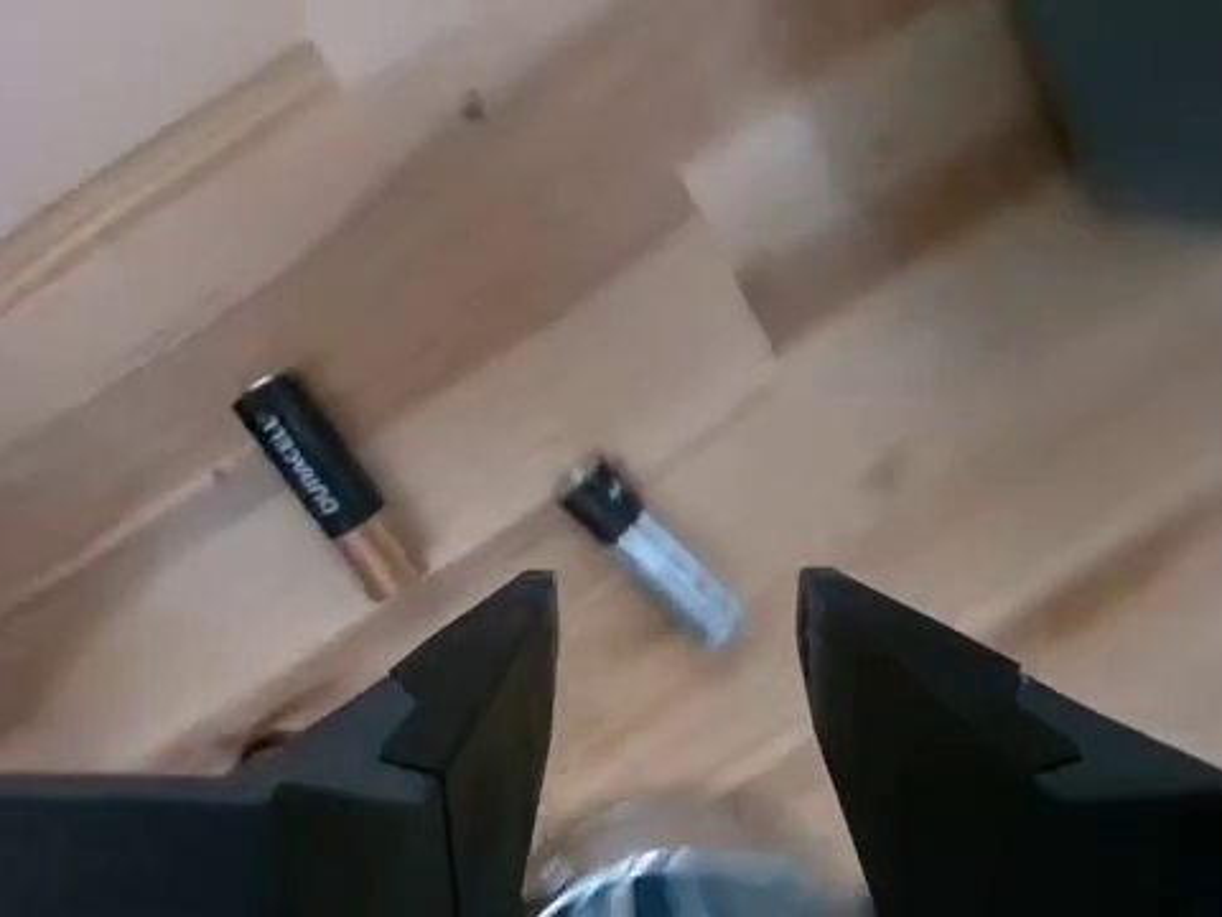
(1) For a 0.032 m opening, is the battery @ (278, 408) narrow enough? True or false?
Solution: true
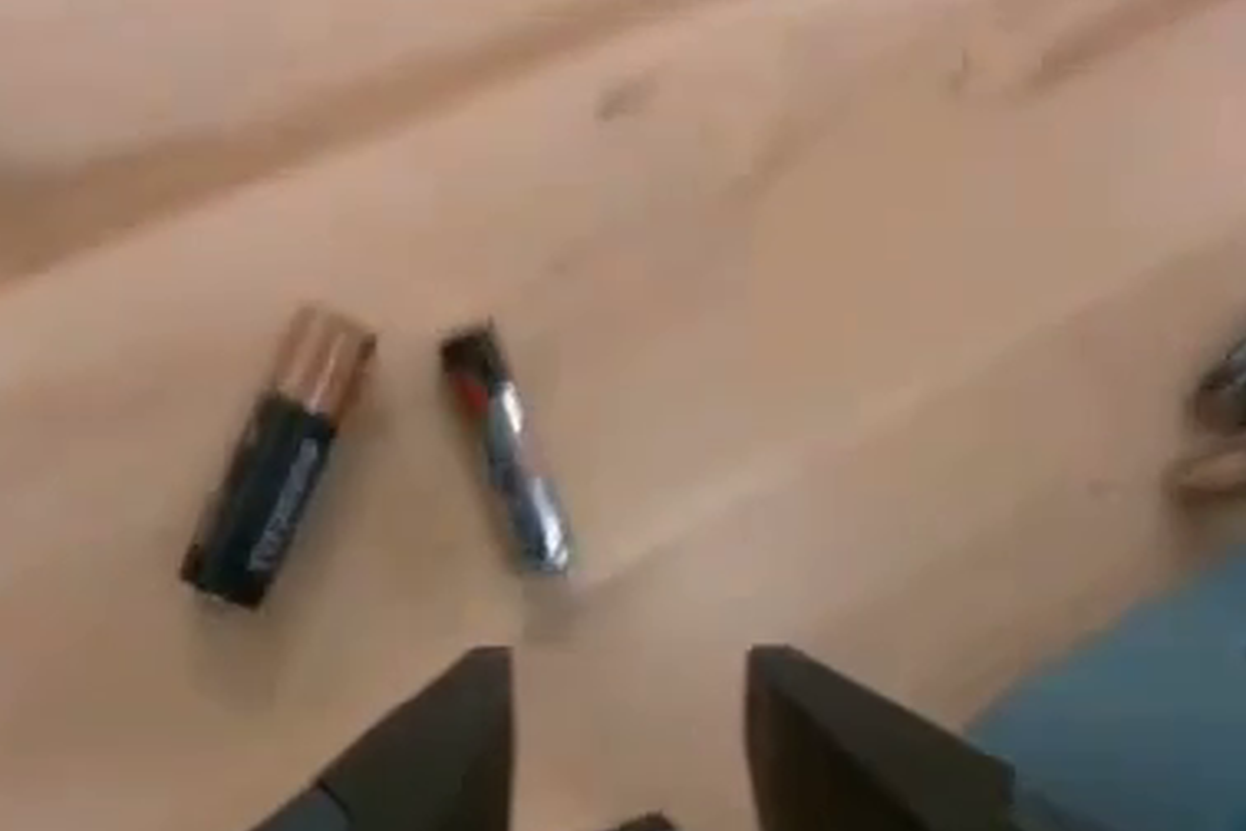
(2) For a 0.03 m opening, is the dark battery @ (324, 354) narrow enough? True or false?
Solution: true
